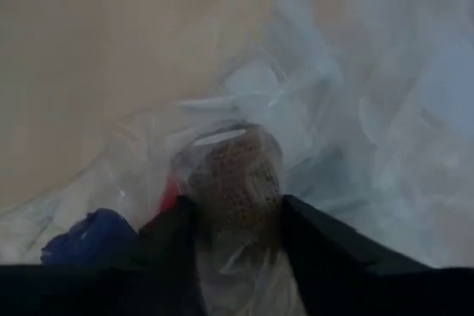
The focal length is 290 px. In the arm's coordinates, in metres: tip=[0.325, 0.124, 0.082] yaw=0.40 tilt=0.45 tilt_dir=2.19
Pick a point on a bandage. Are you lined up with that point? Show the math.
Bandage: pixel (235, 180)
Where the gripper would land: (239, 207)
Offset right in the image ~ -0.001 m
Offset up in the image ~ 0.010 m
Image right, in the arm's axes = (cos(yaw), sin(yaw)) = (cos(0.40), sin(0.40)) = (0.921, 0.389)
Image up, in the arm's axes = (-sin(yaw), cos(yaw)) = (-0.389, 0.921)
Move = offset right * image right + offset up * image up = -0.001 * (0.921, 0.389) + 0.010 * (-0.389, 0.921) = (-0.005, 0.009) m
New position = tip + move = (0.325, 0.124) + (-0.005, 0.009) = (0.320, 0.133) m
Length of the move = sqrt((-0.005)**2 + 0.009**2) = 0.010 m
Lined up (within 0.02 m)? 0.010 < 0.02, so yes
